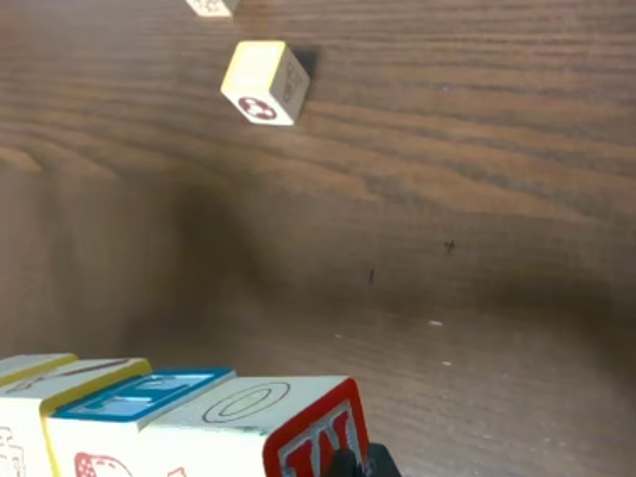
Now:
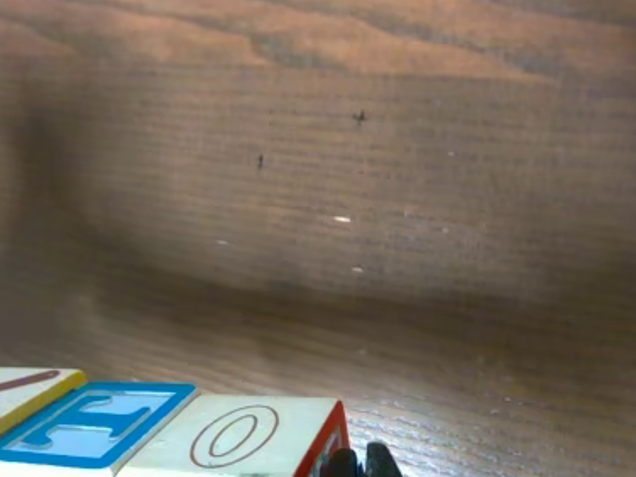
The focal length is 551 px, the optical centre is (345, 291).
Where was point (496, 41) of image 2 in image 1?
[559, 191]
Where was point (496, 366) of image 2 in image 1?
[558, 447]
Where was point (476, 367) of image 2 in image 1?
[541, 448]
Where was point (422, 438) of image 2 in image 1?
out of view
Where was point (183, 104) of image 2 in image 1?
[312, 227]
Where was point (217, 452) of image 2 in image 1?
moved
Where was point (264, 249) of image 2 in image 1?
[372, 343]
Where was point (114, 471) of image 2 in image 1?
moved
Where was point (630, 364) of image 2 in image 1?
out of view
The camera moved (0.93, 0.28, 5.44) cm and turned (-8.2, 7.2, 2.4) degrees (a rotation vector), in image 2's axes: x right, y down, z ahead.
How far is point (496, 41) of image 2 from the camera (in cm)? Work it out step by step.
In image 1: (559, 191)
Lens distortion: small
Corrected for the turn = (559, 191) rotated by (8.2, -7.2, -2.4) degrees = (483, 105)
Parallax in y = 105 - 41 = 64 px
Pixels from centre = 105 - 291 = -186 px
Depth = (focal length * move down - pixels from centre * move ahead) / parallax = (551 * 0.28 - (-186) * 5.44) / 64 = (154.28 - (-1011.84)) / 64 = 1166.12 / 64 = 18.2 cm
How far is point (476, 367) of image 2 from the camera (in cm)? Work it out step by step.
In image 1: (541, 448)
Lens distortion: small
Corrected for the turn = (541, 448) rotated by (8.2, -7.2, -2.4) degrees = (466, 355)
Parallax in y = 355 - 367 = -12 px
Pixels from centre = 355 - 291 = 64 px
Depth = (focal length * move down - pixels from centre * move ahead) / parallax = (551 * 0.28 - 64 * 5.44) / (-12) = (154.28 - 348.16) / (-12) = -193.88 / (-12) = 16.2 cm
